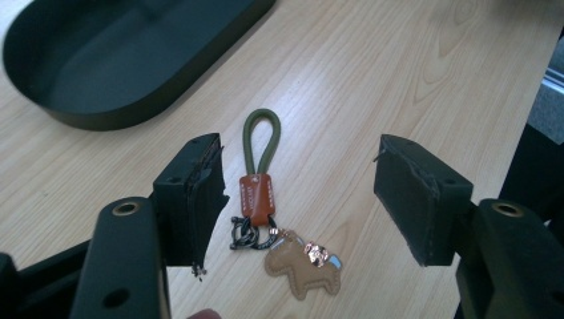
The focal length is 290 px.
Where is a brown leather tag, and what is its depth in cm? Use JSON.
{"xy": [256, 184], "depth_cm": 22.7}
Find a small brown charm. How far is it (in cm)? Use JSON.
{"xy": [298, 259], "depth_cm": 21.4}
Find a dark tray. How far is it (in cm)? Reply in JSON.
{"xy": [107, 57], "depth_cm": 27.8}
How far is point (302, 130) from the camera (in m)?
0.260
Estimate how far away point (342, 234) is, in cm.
22.8
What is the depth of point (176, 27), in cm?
29.6
